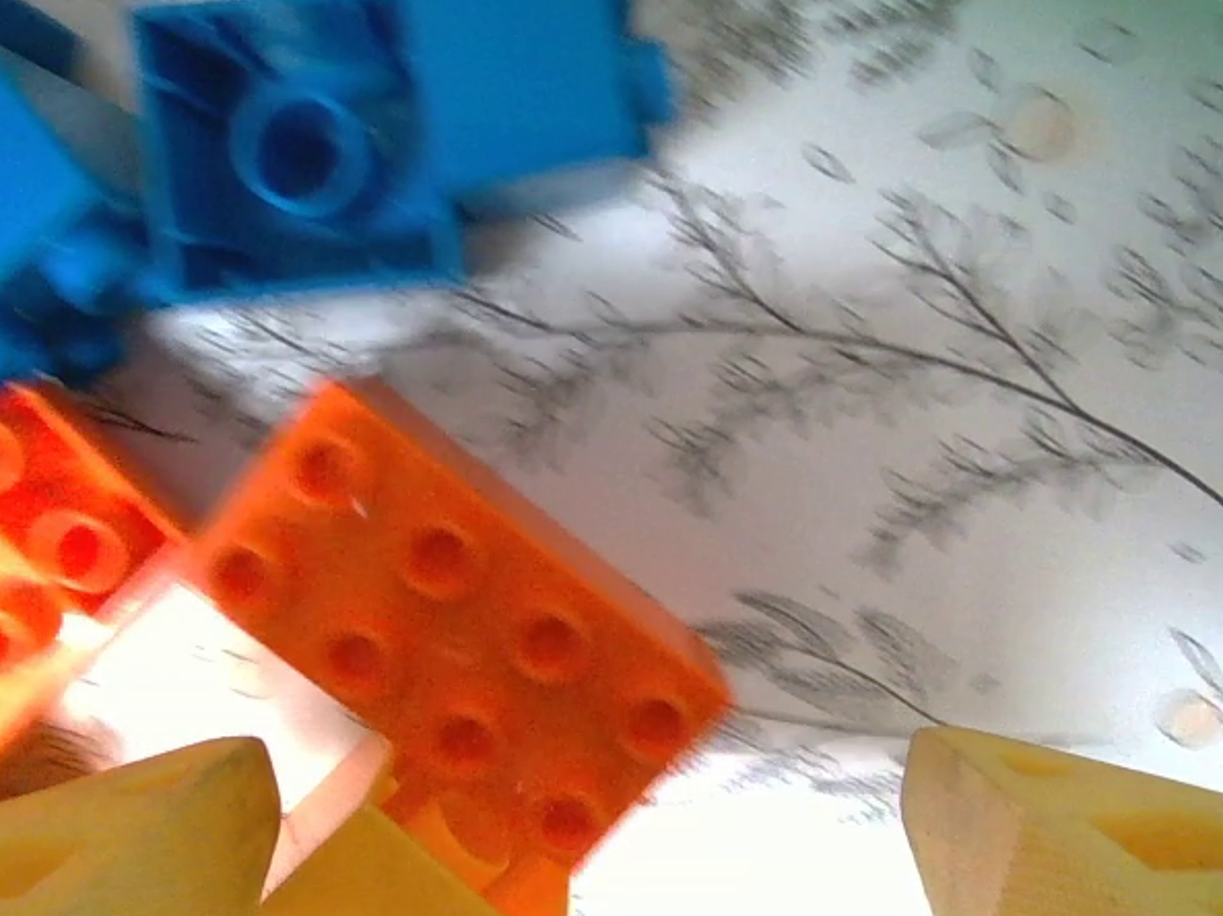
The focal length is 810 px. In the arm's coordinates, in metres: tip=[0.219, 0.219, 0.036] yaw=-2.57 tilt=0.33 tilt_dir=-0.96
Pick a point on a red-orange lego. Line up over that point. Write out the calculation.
Red-orange lego: pixel (463, 630)
Spot straight below the gripper: (591, 758)
Error right in the picture ≈ -0.015 m
Error up in the picture ≈ 0.016 m
Picture right, in the arm's axes = (cos(yaw), sin(yaw)) = (cos(-2.57), sin(-2.57)) = (-0.841, -0.541)
Picture up, in the arm's axes = (-sin(yaw), cos(yaw)) = (0.541, -0.841)
Move = error right × picture right + error up × picture up = -0.015 × (-0.841, -0.541) + 0.016 × (0.541, -0.841) = (0.021, -0.005) m
New position = tip + move = (0.219, 0.219) + (0.021, -0.005) = (0.240, 0.214) m
Length of the move = √(0.021² + (-0.005)²) = 0.022 m
Lined up before moving (within 0.02 m)? 0.022 ≥ 0.02, so no
